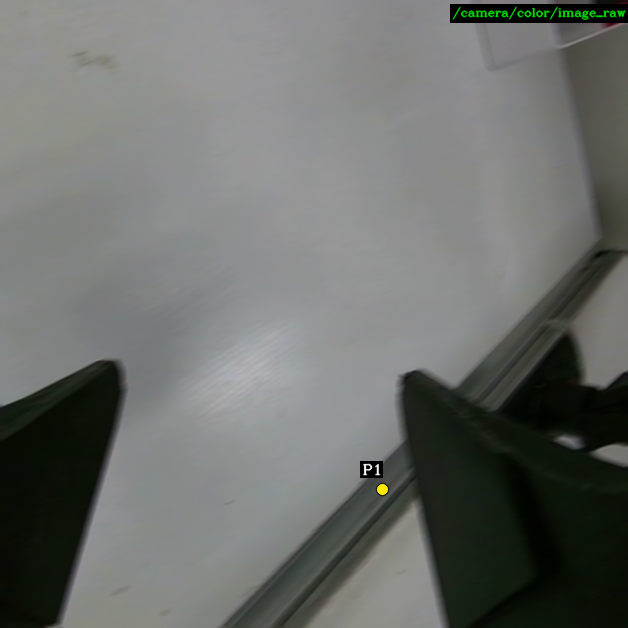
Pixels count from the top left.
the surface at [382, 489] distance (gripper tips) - 37.3 cm
